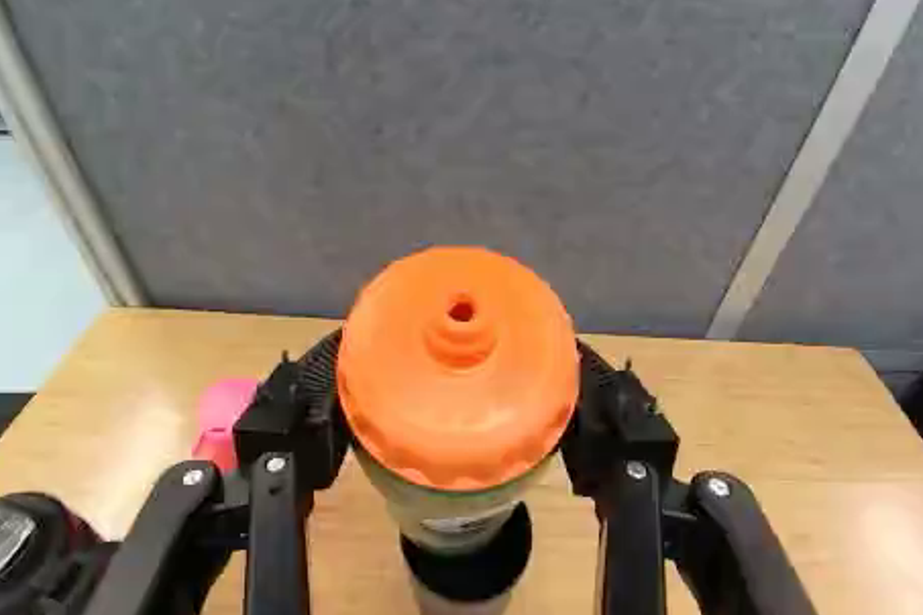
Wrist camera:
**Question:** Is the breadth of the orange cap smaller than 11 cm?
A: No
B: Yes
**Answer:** B

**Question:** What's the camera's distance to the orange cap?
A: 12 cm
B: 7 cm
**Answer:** A

